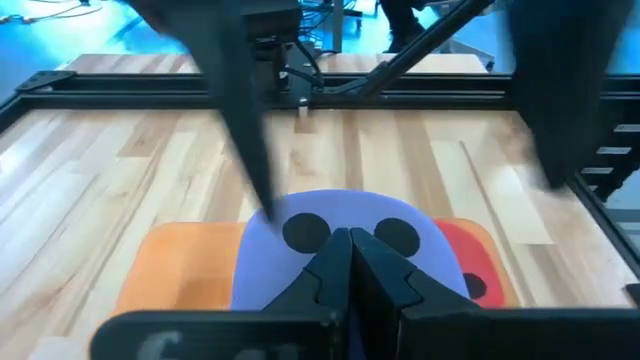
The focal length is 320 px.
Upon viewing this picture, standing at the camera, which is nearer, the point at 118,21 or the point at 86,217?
the point at 86,217

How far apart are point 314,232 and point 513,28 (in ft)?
0.32

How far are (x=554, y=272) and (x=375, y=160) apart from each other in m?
0.21

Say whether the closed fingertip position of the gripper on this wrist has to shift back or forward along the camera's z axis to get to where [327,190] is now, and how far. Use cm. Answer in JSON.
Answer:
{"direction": "forward", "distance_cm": 2.6}

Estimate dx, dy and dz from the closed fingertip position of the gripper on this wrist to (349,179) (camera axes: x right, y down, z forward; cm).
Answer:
(2.1, -2.3, 26.3)

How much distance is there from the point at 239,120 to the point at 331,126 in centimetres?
37.0

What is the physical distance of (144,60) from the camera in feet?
1.90

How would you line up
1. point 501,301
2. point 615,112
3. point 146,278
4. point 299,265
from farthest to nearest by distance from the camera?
point 615,112, point 146,278, point 501,301, point 299,265

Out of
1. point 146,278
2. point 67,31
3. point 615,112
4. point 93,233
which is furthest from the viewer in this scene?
point 67,31

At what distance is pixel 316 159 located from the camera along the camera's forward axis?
1.304 ft

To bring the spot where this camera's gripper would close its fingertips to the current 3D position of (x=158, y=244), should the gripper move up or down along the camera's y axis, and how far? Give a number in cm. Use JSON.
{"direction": "down", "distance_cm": 2.7}

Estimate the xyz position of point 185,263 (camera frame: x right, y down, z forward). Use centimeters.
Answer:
(-11.3, 6.6, 26.6)

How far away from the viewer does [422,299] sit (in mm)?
61

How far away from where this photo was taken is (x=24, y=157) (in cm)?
40.5

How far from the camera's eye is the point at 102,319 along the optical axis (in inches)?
10.30

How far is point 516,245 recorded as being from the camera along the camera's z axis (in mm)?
308

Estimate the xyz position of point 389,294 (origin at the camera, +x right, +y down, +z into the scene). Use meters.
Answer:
(0.014, 0.022, 0.065)

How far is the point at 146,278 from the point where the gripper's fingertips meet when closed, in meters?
0.19

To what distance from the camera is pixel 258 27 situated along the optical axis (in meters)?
0.40

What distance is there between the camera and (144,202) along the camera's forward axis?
0.35 metres

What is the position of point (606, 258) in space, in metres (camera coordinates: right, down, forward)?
(0.264, 0.070, 0.297)

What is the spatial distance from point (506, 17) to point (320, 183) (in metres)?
0.27

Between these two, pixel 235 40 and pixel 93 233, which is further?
pixel 93 233

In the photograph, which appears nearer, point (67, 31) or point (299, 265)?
point (299, 265)

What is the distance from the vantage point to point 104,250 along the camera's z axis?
1.010 feet

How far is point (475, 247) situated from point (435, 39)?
0.29m

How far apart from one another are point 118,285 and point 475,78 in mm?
527
